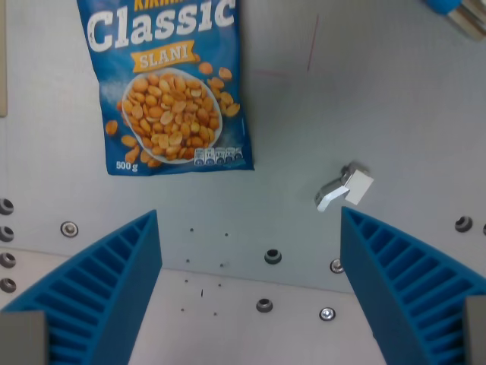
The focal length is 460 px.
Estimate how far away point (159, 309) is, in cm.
50.9
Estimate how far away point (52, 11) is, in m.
0.395
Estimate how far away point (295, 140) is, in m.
0.437
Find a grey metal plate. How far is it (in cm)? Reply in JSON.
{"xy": [389, 98], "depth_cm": 42.4}
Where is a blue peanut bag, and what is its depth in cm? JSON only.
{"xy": [165, 55], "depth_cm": 37.6}
